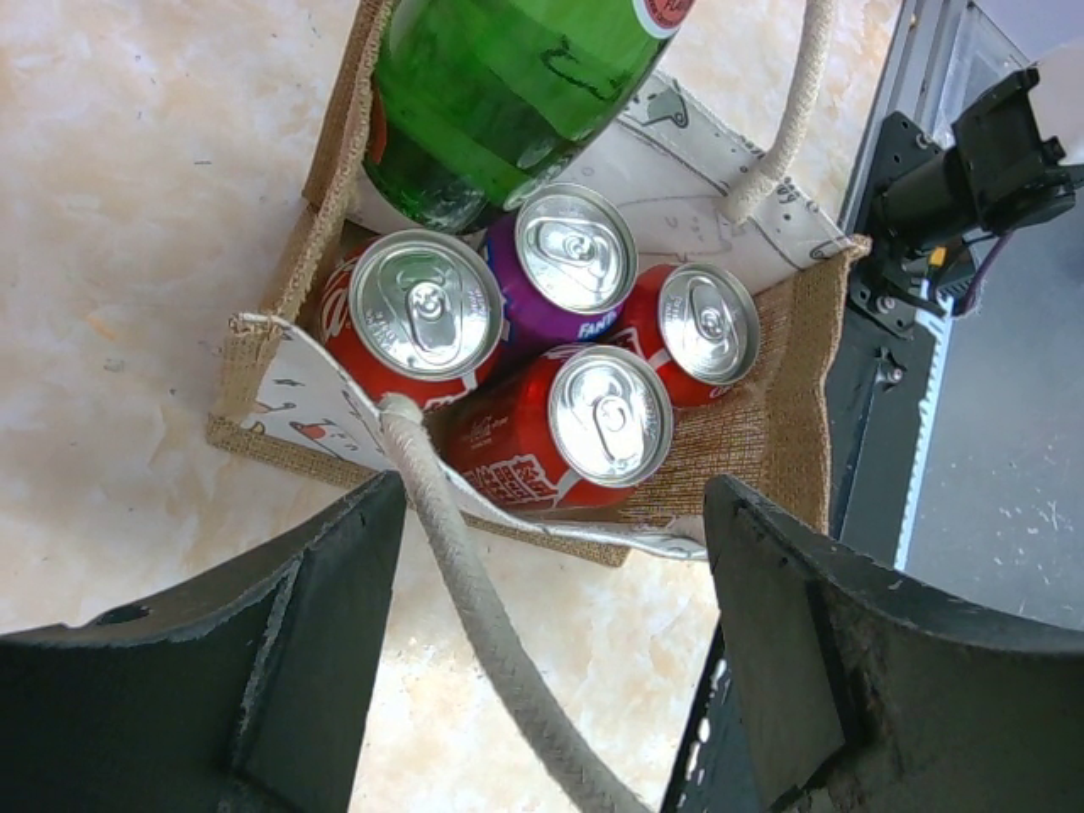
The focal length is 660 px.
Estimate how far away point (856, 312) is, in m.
0.49
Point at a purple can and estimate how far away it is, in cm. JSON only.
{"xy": [559, 254], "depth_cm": 25.1}
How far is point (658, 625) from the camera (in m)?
0.37
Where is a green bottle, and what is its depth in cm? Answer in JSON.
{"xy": [495, 88], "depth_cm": 17.2}
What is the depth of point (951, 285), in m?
0.54
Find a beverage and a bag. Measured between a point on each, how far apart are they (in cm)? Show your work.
Beverage: at (690, 320), depth ≈ 27.0 cm
Bag: at (690, 151), depth ≈ 25.4 cm
Offset in the image plane ≈ 6.3 cm
Depth offset = 27.0 − 25.4 = 1.6 cm
Straight-line distance = √(offset in the image plane² + depth offset²) = √(6.3² + 1.6²) = 6.5 cm
